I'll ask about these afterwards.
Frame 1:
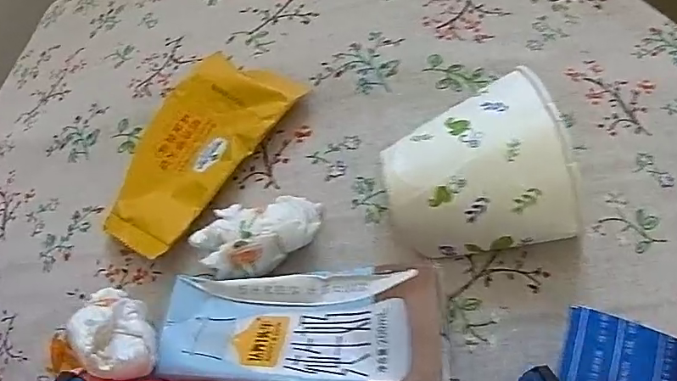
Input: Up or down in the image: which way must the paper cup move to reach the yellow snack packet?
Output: up
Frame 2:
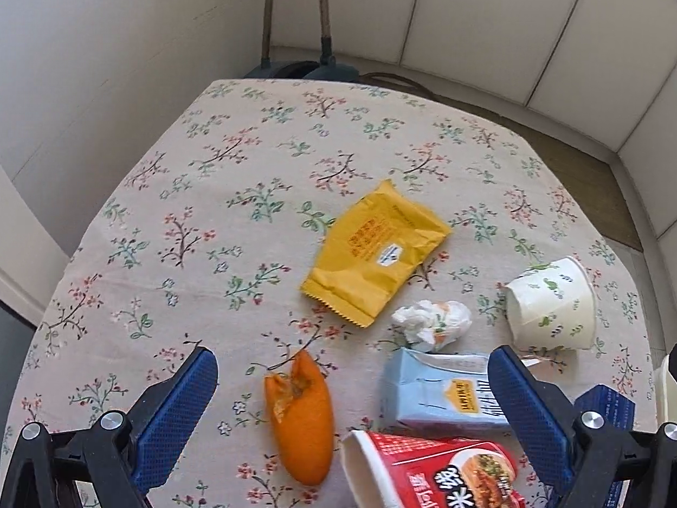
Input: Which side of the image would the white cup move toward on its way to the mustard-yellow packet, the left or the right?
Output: left
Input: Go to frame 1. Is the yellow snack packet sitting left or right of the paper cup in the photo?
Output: left
